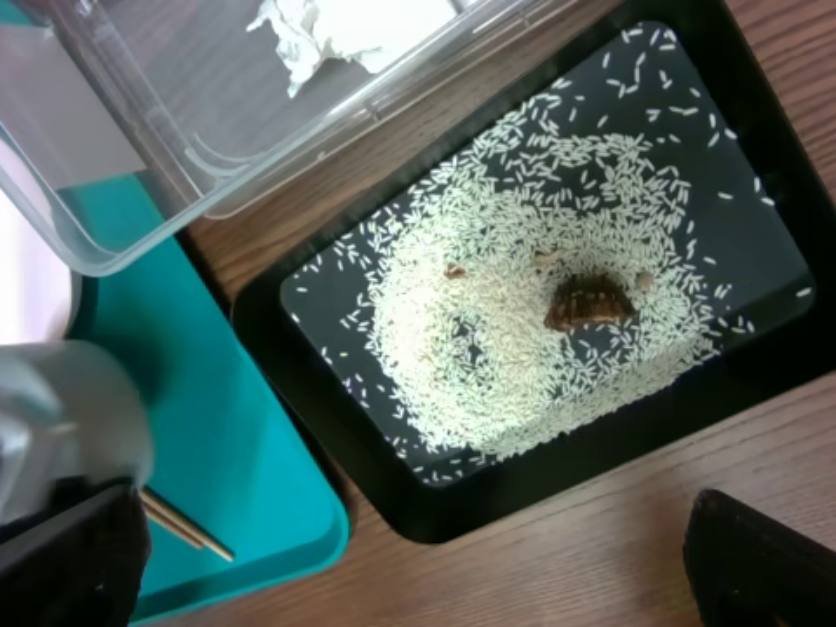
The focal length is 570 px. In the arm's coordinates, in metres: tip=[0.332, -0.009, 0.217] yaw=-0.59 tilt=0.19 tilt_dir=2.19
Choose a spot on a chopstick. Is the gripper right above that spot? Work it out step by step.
Chopstick: pixel (168, 519)
Where the gripper would land: (489, 231)
Offset right in the image ~ -0.222 m
Offset up in the image ~ -0.223 m
Image right, in the arm's axes = (cos(yaw), sin(yaw)) = (cos(-0.59), sin(-0.59)) = (0.831, -0.556)
Image up, in the arm's axes = (-sin(yaw), cos(yaw)) = (0.556, 0.831)
Move = offset right * image right + offset up * image up = -0.222 * (0.831, -0.556) + (-0.223) * (0.556, 0.831) = (-0.308, -0.062) m
Target = tip + move = (0.332, -0.009) + (-0.308, -0.062) = (0.024, -0.071) m
Length of the move = sqrt((-0.308)**2 + (-0.062)**2) = 0.314 m
Lined up (within 0.02 m)? 0.314 >= 0.02, so no
